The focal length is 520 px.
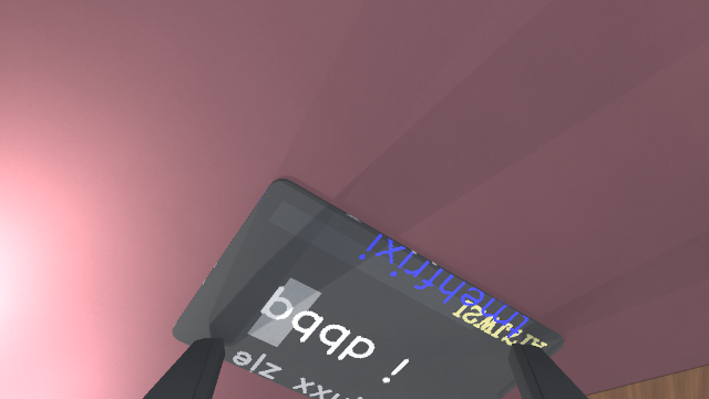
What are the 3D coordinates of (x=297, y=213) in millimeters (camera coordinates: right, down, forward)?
(-12, 3, 112)

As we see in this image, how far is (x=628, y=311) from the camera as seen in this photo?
129 mm

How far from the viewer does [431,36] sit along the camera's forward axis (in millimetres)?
95

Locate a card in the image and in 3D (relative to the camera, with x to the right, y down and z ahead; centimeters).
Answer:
(352, 310), at (0.0, 2.7, 12.6)

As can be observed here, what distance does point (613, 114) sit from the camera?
10.3 cm

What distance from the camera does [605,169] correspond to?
10.9cm

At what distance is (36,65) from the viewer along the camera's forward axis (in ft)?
0.314

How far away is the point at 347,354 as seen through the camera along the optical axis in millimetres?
133

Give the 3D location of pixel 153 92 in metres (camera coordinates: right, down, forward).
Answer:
(-0.038, -0.020, 0.099)

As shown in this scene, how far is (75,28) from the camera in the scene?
93 millimetres

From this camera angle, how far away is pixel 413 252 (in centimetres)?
11.8
